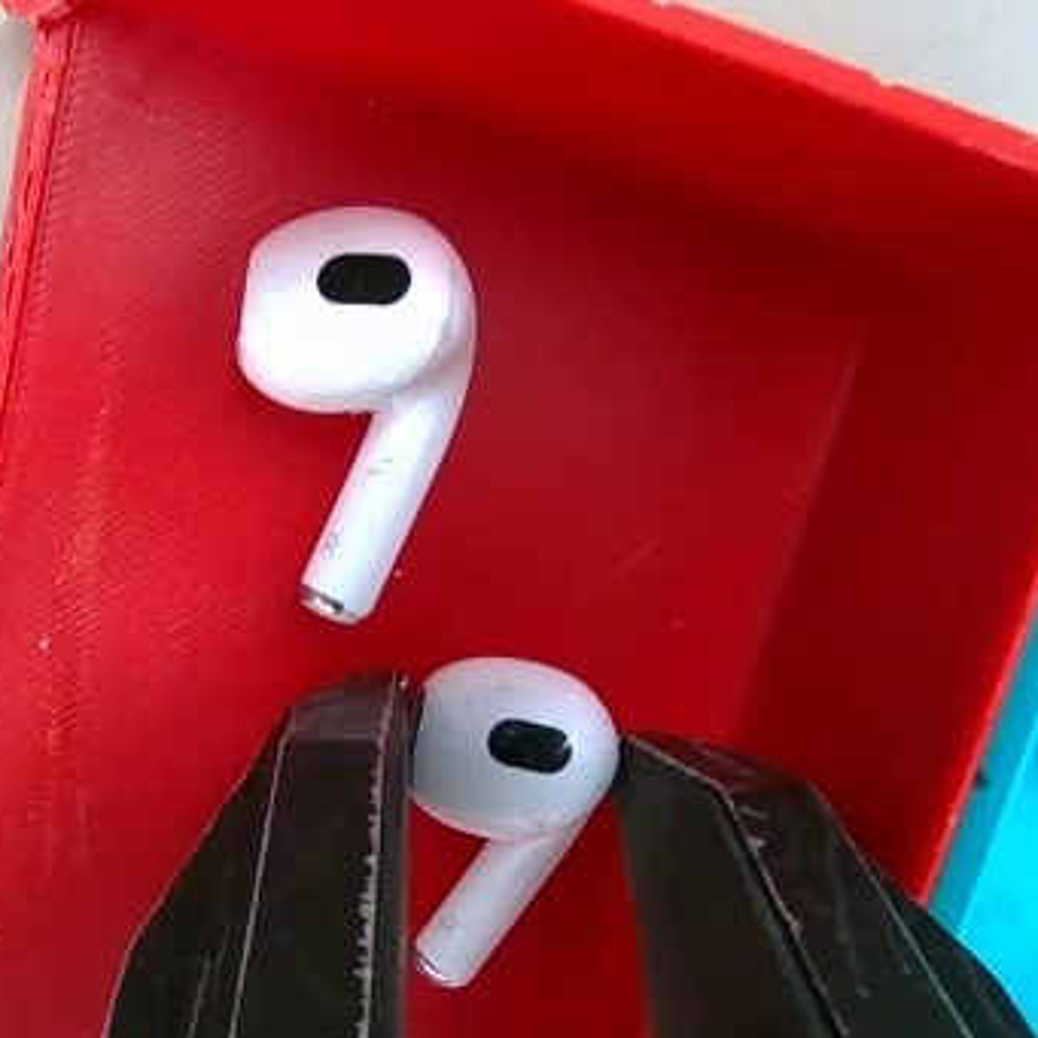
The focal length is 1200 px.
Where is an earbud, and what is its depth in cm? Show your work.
Pixel: (357, 324)
Edges: (356, 208), (356, 619)
Apparent size = 619 - 208 = 411 px
Actual size ≈ 3.2 cm
Depth = focal length × actual size / apparent size = 1200 × 3.2 / 411 = 9.3 cm
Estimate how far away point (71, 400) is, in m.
0.096
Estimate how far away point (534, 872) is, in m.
0.108
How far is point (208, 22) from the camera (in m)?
0.088
